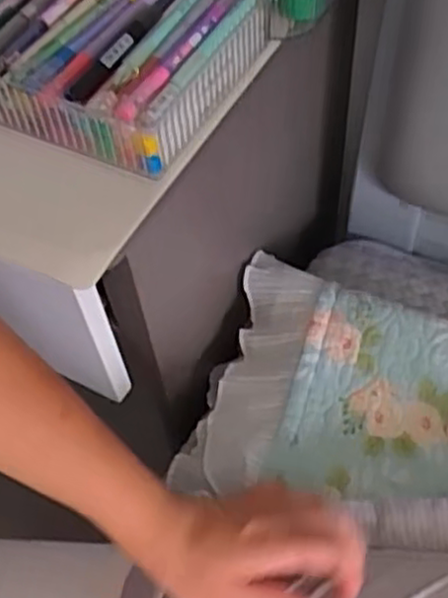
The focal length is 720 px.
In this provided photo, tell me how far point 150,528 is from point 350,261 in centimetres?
44.1

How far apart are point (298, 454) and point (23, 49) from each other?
369 millimetres

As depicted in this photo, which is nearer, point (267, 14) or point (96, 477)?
point (96, 477)

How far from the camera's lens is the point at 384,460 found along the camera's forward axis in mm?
592

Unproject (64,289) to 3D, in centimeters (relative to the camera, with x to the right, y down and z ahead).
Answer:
(-9.9, -0.5, 45.0)

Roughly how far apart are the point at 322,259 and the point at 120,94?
40.6 cm

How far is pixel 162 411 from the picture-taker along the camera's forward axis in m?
0.65

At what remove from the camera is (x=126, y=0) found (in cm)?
52.4

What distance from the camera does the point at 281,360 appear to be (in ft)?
2.14

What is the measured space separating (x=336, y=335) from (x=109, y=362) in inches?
8.63

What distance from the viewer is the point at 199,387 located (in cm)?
74.2

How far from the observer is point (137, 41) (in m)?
0.48

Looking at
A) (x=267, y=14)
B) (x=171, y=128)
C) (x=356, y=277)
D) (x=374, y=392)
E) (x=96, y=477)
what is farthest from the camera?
(x=356, y=277)

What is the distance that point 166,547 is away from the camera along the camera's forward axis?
1.431ft

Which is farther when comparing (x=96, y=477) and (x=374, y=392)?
(x=374, y=392)

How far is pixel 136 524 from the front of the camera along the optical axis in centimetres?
43.0

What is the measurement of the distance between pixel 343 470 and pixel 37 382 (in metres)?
0.29

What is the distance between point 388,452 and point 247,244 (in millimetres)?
242

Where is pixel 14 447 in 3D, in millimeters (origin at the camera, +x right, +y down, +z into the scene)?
(-116, 83, 396)

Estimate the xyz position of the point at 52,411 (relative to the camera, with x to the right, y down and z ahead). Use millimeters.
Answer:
(-95, 63, 399)

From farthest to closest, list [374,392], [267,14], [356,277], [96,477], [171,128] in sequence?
[356,277] → [374,392] → [267,14] → [171,128] → [96,477]

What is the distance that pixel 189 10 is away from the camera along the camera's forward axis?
50.5 centimetres
